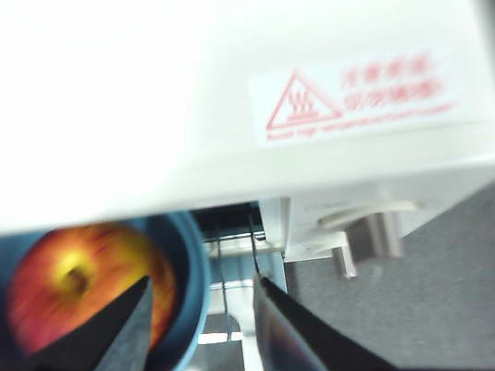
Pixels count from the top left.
To push the apple seen at <80, 281> aside, should the gripper travel along the right or left part of the frame? -> Left
Suppose a check flags an error unless the apple seen at <80, 281> sits left of the gripper from the camera's view. Would the check pass? -> Yes
